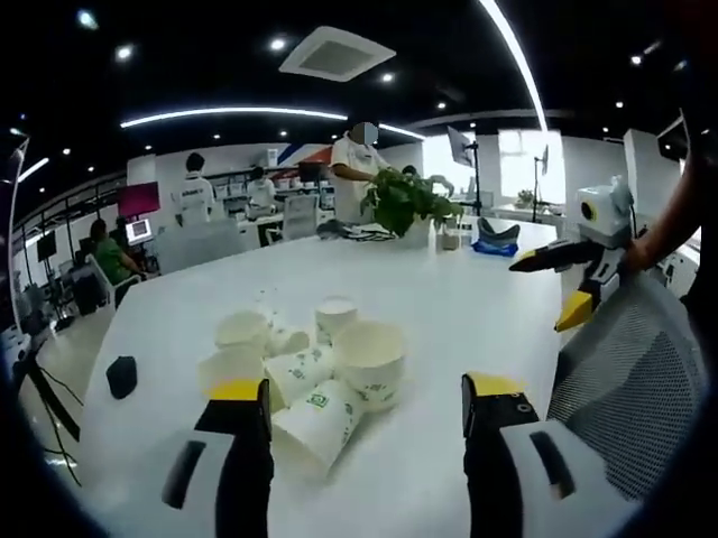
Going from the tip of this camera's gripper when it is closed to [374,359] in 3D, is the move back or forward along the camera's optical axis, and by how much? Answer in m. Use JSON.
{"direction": "forward", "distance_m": 0.077}

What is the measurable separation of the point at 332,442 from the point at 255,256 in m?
0.996

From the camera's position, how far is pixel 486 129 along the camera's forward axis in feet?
14.123

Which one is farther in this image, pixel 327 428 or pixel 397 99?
pixel 397 99

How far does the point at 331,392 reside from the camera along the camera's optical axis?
19.1 cm

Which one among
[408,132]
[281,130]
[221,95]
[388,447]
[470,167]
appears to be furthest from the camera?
[408,132]

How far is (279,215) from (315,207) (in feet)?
2.532

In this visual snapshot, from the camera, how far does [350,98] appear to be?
11.758 ft

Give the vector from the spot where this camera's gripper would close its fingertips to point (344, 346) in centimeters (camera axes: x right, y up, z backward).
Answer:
(-1.6, -2.5, -9.6)

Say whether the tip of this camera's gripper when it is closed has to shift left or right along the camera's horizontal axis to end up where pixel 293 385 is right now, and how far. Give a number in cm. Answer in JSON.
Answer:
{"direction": "left", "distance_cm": 6.5}

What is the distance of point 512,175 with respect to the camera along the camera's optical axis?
4.140m

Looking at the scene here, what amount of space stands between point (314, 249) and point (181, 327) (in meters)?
0.699

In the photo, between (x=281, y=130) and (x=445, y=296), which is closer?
(x=445, y=296)

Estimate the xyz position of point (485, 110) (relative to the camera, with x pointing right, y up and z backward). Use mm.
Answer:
(2587, 3373, -3748)

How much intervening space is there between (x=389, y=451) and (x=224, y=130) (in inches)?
213.56

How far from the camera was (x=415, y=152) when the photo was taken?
18.859 ft

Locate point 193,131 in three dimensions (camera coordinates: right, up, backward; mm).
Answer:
(-3336, 2679, -3169)

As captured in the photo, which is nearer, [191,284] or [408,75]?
[191,284]

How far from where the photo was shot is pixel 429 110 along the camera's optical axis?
13.810 feet

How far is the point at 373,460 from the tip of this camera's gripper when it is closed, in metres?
0.134

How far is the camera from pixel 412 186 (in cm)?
82.4

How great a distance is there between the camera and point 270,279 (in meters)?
0.678

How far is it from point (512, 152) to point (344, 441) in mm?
5746

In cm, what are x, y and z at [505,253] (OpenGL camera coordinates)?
(50.1, 5.2, -73.5)

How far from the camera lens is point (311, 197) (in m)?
2.539

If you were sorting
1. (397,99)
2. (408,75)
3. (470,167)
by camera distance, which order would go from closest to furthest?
1. (470,167)
2. (408,75)
3. (397,99)

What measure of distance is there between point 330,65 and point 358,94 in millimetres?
1789
